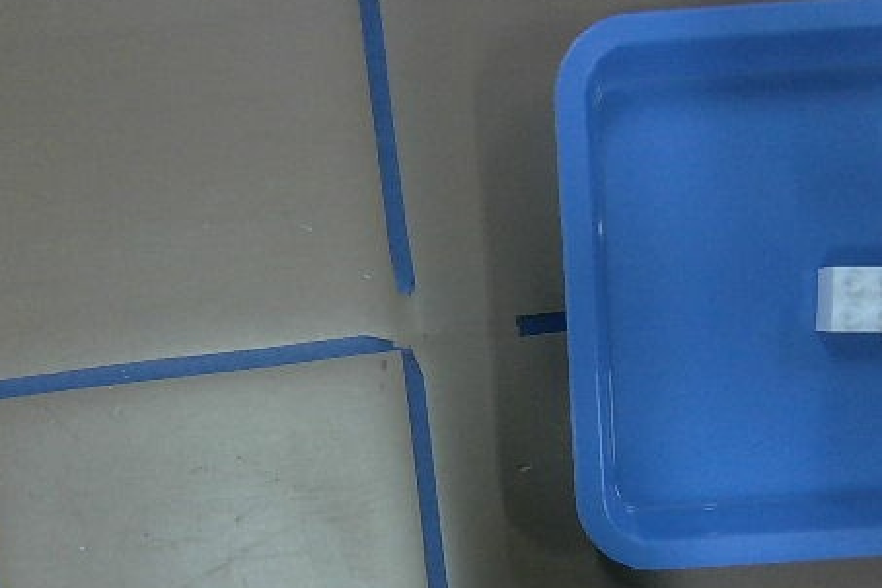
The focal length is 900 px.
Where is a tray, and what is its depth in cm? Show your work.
Pixel: (733, 180)
Opposite edges: (795, 3), (826, 557)
Apparent size = √((826 − 795)² + (557 − 3)²) = 555 px
Physical size ≈ 26.6 cm
Depth = focal length × physical size / apparent size = 900 × 26.6 / 555 = 43.1 cm
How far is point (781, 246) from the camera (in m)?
0.459
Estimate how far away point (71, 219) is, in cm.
46.6
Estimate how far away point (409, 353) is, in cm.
46.9
